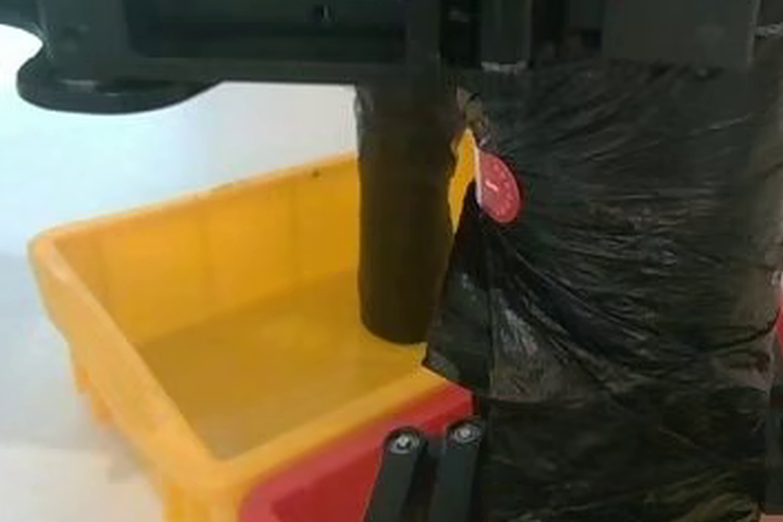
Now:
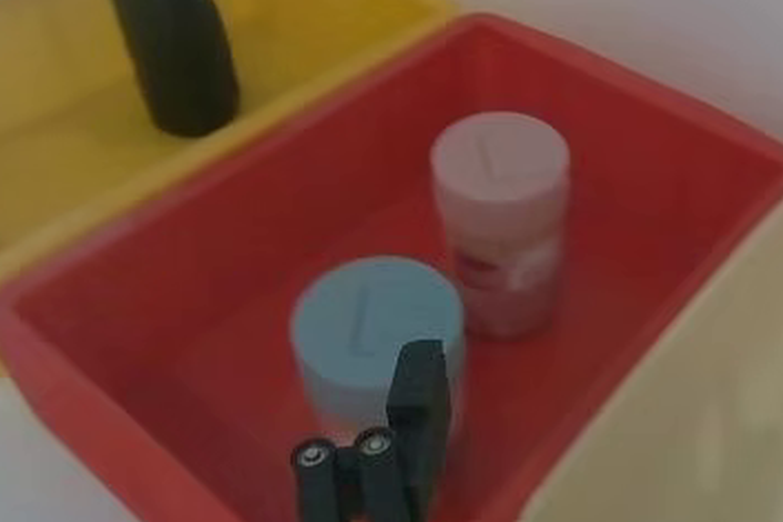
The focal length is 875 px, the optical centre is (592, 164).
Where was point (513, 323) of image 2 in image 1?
out of view
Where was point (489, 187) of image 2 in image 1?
hidden
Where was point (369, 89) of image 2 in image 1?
hidden
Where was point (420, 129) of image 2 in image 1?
hidden
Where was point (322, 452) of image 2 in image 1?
on the gripper
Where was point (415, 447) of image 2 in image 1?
on the gripper
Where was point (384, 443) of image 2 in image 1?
on the gripper
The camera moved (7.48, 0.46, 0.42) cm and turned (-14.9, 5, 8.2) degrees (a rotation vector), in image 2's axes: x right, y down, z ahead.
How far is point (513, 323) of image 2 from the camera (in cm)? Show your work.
Same point in image 1: out of view, so can't triangulate
Depth by eye ≈ 36.0 cm
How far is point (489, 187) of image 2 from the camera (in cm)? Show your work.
Same point in image 1: hidden, so can't triangulate
Depth by eye ≈ 31.4 cm
